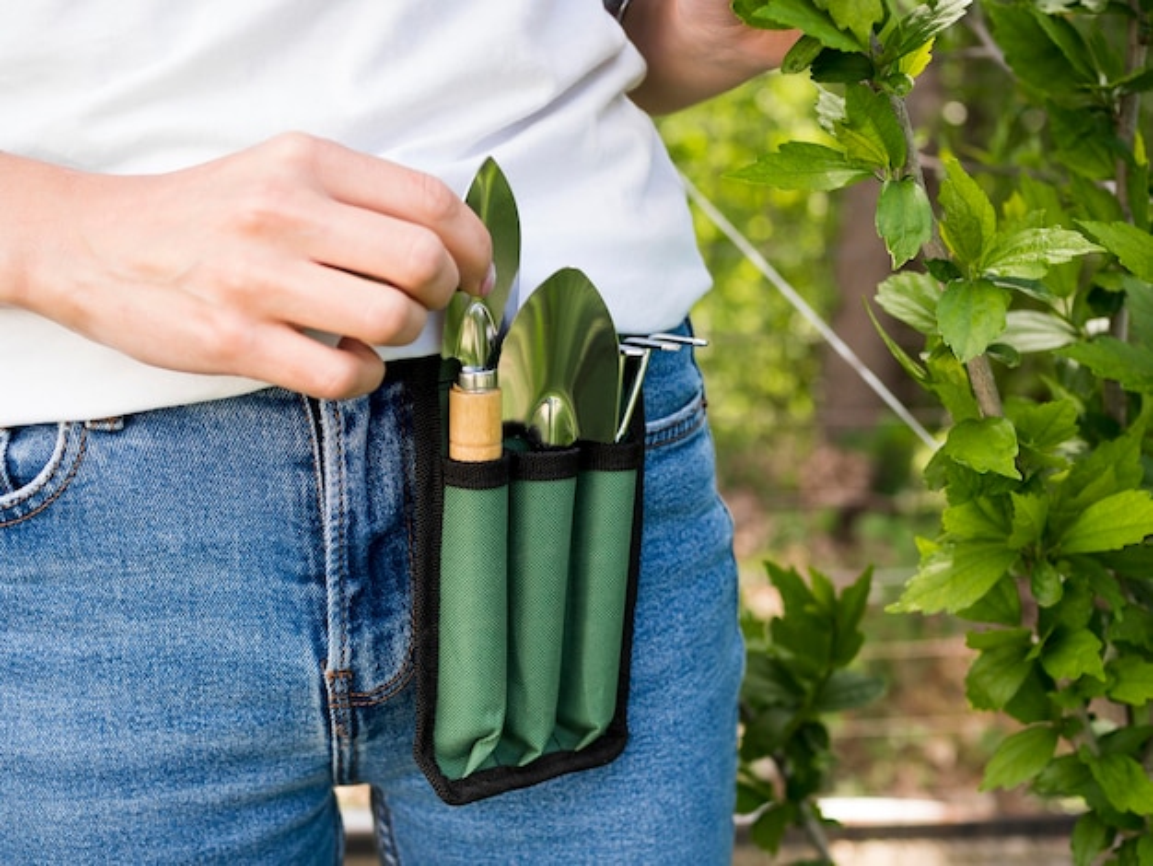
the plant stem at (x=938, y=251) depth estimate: 0.873 m
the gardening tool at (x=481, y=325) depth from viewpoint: 0.812 m
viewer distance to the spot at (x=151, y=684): 0.815 m
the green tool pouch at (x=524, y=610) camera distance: 0.861 m
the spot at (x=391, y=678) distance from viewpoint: 0.845 m
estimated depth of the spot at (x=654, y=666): 0.915 m
